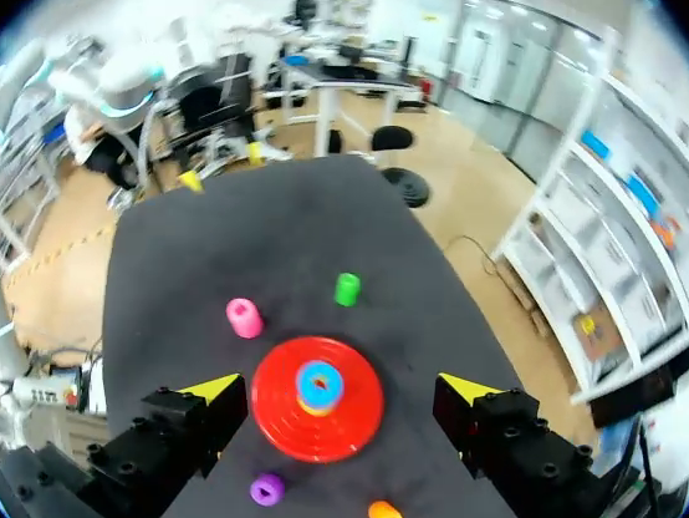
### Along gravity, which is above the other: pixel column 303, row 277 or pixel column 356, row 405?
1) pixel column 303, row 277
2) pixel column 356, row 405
2

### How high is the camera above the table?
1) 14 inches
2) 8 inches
1

